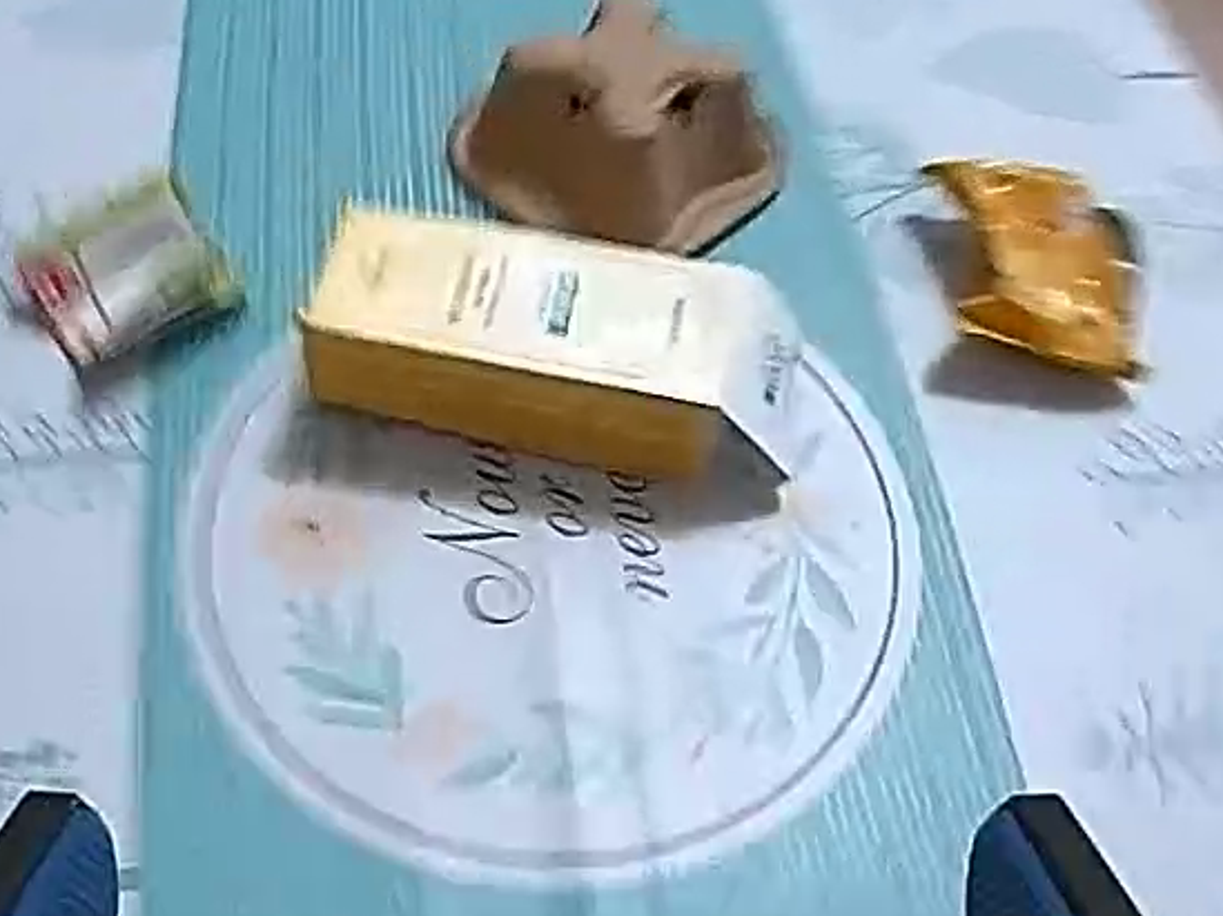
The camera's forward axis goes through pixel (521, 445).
Prompt: Report x, y, z in cm for the small green-and-red wrapper, relative to the camera, with axes x right, y up, z backward.
Response: [-12.5, 5.9, -41.9]

Prompt: Assuming the axes x right, y up, z backward, what is the location of the crumpled gold packet in cm relative to the camera?
Response: [16.9, 6.3, -41.9]

